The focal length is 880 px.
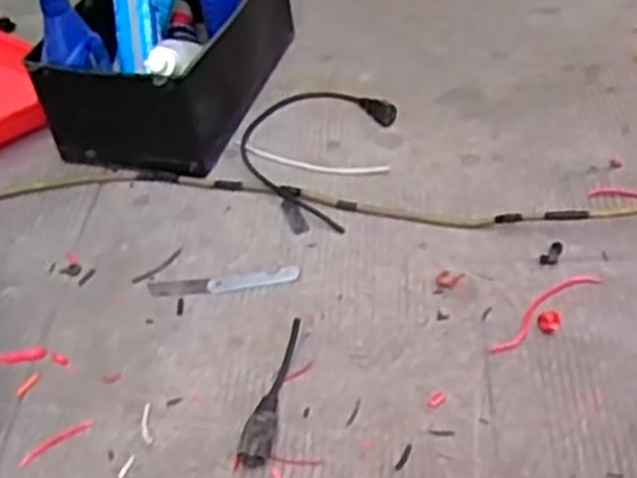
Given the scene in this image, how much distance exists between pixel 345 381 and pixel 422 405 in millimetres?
71

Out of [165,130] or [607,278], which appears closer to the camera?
[607,278]

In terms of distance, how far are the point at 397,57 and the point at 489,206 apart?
0.306 metres

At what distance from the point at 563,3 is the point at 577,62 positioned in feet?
0.403

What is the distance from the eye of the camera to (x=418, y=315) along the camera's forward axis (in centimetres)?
78.1

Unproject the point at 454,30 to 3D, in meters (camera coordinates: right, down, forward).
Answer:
(0.177, -0.271, 1.134)

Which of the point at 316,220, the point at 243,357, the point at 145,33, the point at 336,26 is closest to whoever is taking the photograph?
the point at 243,357

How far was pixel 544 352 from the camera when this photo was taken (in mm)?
735

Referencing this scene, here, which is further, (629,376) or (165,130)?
(165,130)

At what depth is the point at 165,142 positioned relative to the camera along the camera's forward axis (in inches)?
37.22

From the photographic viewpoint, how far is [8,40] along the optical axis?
47.71 inches

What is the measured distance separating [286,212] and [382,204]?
10.1 centimetres

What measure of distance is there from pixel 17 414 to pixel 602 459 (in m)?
0.480

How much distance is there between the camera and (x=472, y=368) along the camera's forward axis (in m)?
0.732

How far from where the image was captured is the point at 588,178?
2.960 ft

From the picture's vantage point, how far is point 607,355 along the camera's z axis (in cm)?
72.6

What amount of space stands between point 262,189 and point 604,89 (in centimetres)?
41.5

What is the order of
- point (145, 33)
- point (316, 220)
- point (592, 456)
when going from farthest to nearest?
point (145, 33) → point (316, 220) → point (592, 456)

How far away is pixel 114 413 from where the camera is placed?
0.745 metres

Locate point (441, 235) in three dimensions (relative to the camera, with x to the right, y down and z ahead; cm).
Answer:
(12.0, -0.4, 85.1)

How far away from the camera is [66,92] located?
37.36 inches

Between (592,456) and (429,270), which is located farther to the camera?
(429,270)

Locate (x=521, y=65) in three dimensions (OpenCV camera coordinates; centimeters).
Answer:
(24.7, -21.1, 106.1)
